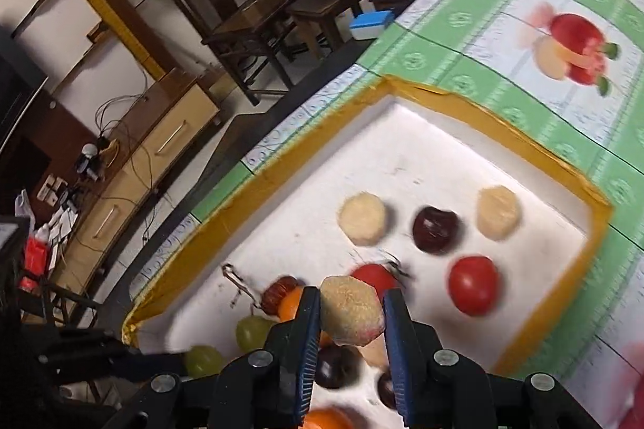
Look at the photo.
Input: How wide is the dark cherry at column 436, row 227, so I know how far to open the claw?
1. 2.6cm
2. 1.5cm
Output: 1. 2.6cm
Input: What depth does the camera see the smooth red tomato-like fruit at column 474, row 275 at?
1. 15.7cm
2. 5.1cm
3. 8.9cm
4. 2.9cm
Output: 1. 15.7cm
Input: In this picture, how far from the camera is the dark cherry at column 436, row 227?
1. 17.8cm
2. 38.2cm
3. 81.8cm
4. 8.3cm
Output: 1. 17.8cm
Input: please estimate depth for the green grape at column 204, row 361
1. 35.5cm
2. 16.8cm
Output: 2. 16.8cm
